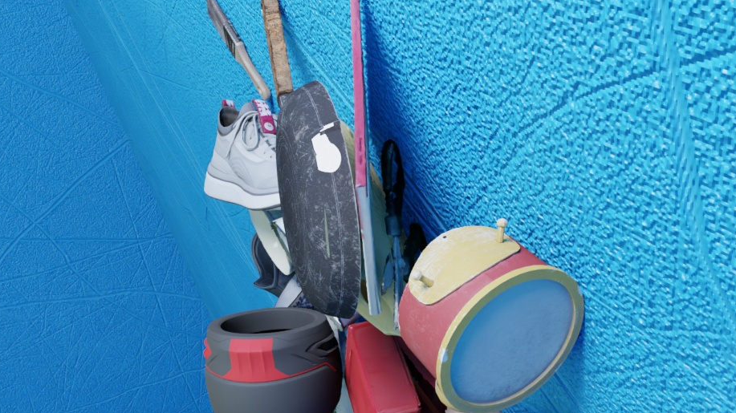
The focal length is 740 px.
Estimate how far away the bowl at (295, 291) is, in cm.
86.7
